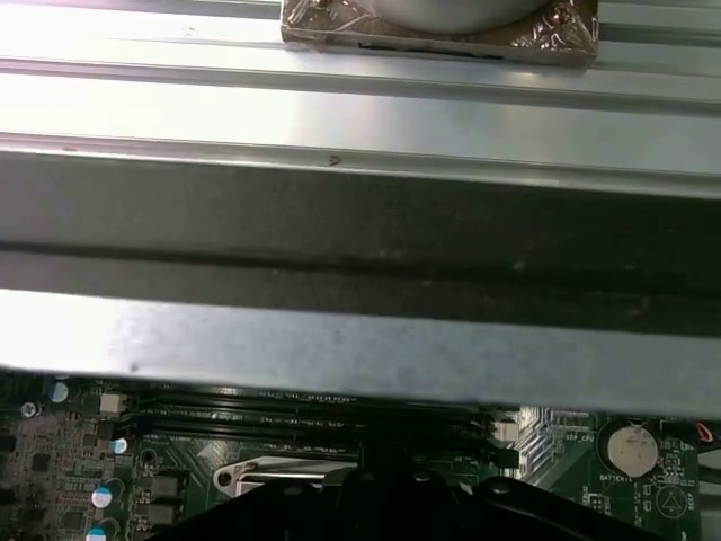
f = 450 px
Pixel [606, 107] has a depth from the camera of 0.225 meters.
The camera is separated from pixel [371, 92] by 0.226 meters.
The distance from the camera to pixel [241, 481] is 0.174 meters.
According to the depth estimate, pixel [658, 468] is 0.179 meters from the camera.
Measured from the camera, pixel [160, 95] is 0.225 meters away.
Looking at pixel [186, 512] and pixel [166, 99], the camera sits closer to pixel [186, 512].
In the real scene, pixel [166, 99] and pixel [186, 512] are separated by 0.191 meters, point to point.
